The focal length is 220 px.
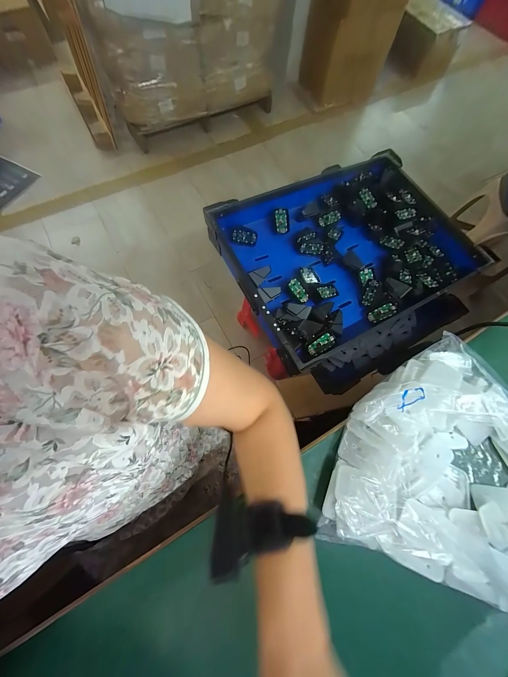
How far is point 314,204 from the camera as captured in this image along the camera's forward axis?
637 mm

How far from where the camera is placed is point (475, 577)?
0.250 m

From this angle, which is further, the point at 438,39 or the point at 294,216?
the point at 438,39

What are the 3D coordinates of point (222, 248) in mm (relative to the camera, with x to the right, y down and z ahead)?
(-77, -221, 549)

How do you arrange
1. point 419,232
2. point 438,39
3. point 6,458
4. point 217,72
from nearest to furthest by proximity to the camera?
point 6,458 < point 419,232 < point 217,72 < point 438,39

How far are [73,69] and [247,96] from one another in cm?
96.0

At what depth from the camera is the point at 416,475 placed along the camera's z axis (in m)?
0.276

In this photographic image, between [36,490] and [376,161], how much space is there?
36.36 inches

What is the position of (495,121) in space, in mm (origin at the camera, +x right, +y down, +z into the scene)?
(1209, -1087, 1121)

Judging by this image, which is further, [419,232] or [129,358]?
[419,232]

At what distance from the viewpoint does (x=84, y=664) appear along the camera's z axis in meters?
0.255

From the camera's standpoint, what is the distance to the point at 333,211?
64.1 centimetres

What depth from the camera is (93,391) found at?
0.134m

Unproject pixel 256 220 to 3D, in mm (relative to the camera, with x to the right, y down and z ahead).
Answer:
(8, -336, 637)

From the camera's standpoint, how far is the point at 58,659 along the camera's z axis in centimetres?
25.7

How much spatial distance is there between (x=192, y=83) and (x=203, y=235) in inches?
30.03

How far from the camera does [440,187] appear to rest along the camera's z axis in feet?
4.696

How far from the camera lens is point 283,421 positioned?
25.1 cm

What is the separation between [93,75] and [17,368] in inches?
70.24

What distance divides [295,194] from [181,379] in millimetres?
648

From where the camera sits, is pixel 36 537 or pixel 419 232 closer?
pixel 36 537

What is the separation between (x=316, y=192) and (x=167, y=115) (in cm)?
116.4

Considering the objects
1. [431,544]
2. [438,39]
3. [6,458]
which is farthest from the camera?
[438,39]
